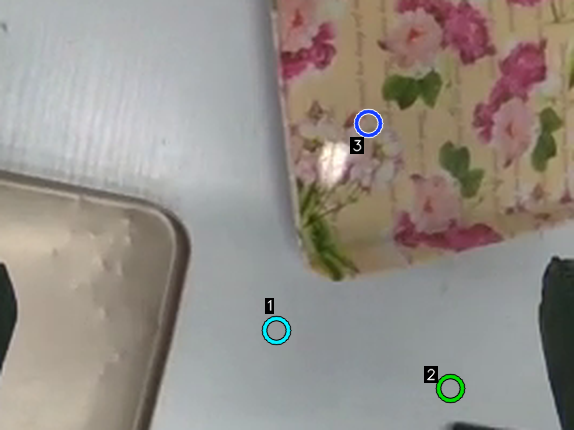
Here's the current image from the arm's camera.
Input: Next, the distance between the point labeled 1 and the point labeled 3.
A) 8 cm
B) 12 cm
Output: B
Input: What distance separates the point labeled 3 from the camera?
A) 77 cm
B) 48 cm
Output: B
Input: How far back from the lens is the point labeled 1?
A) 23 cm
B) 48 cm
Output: B
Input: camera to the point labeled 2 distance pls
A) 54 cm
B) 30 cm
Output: A
